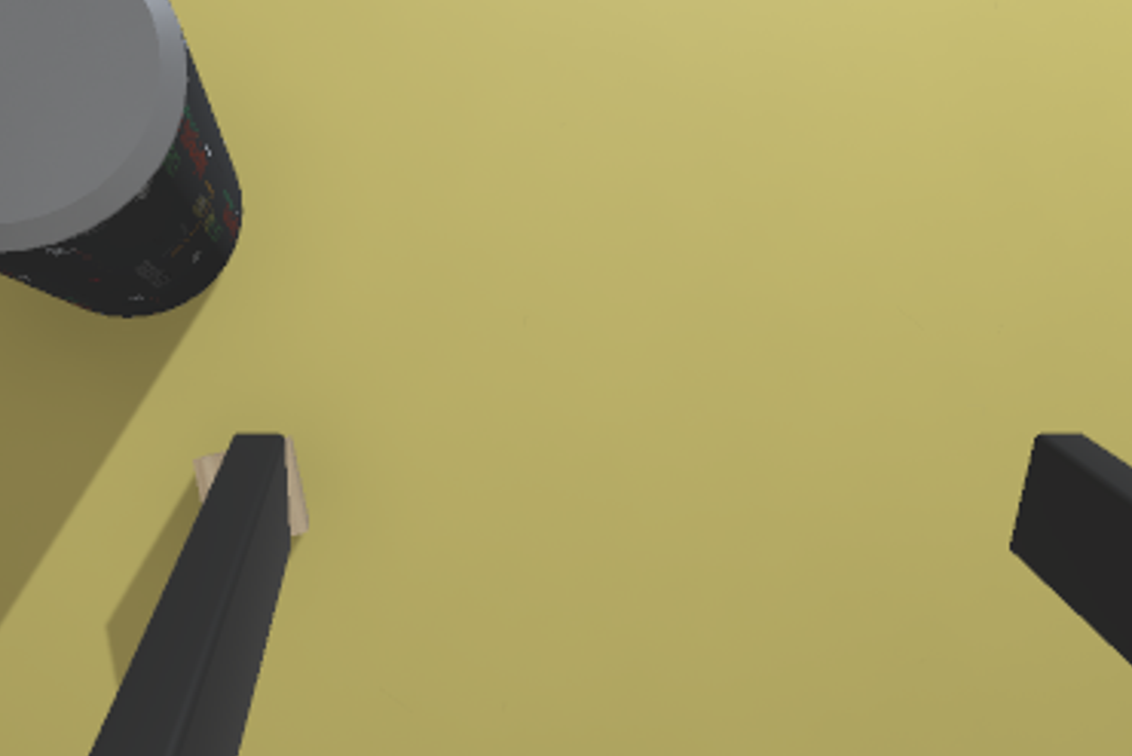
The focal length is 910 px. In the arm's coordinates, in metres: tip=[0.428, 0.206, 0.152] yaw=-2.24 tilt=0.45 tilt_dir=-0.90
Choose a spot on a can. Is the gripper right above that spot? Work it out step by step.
Can: at (22, 105)
Spot straight below the gripper: (477, 447)
Offset right in the picture: about -0.101 m
Offset up in the picture: about 0.064 m
Picture right, in the arm's axes = (cos(yaw), sin(yaw)) = (cos(-2.24), sin(-2.24)) = (-0.620, -0.784)
Picture up, in the arm's axes = (-sin(yaw), cos(yaw)) = (0.784, -0.620)
Move = offset right * picture right + offset up * picture up = -0.101 * (-0.620, -0.784) + 0.064 * (0.784, -0.620) = (0.113, 0.040) m
New position = tip + move = (0.428, 0.206) + (0.113, 0.040) = (0.541, 0.246) m
Length of the move = sqrt(0.113^2 + 0.040^2) = 0.120 m
Lined up (within 0.02 m)? 0.120 >= 0.02, so no
